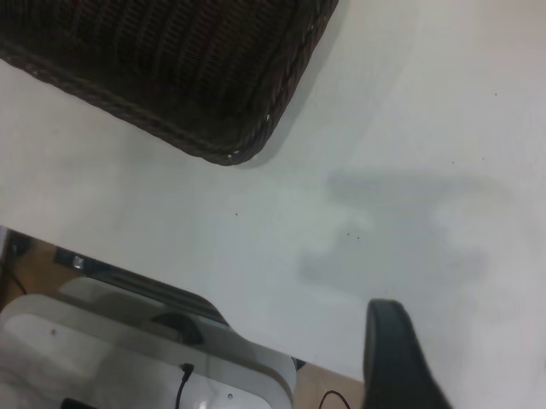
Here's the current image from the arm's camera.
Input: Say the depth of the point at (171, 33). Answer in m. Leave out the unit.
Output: 0.472
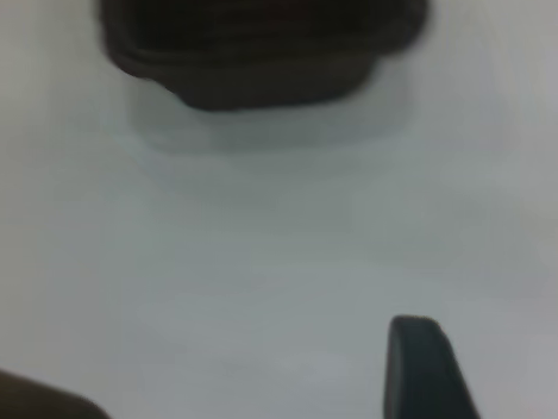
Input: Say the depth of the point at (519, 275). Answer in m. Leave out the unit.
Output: 0.470
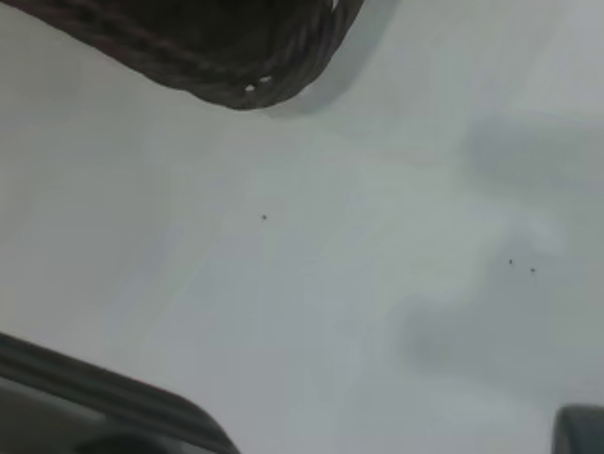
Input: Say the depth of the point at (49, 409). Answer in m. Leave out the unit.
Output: 0.910
